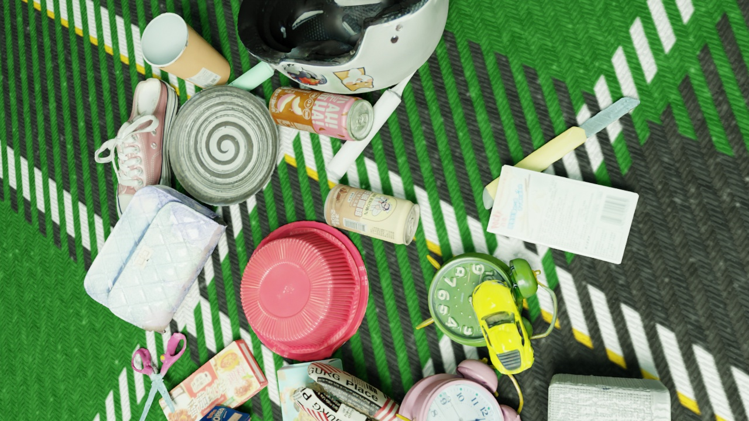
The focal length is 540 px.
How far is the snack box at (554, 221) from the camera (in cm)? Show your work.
Opposite edges: (494, 198), (629, 231)
Real span ≈ 16.6 cm
Apparent span = sqrt((629 - 494)^2 + (231 - 198)^2) = 139 px
Depth = focal length * real span / apparent span = 540 * 16.6 / 139 = 64.5 cm
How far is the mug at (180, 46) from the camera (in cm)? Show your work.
Opposite edges: (153, 18), (223, 84)
Real span ≈ 14.2 cm
Apparent span = sqrt((223 - 153)^2 + (84 - 18)^2) = 96 px
Depth = focal length * real span / apparent span = 540 * 14.2 / 96 = 79.9 cm
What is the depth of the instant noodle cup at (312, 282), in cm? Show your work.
Opposite edges: (304, 221), (304, 361)
Real span ≈ 18.8 cm
Apparent span = 361 - 221 = 140 px
Depth = focal length * real span / apparent span = 540 * 18.8 / 140 = 72.5 cm
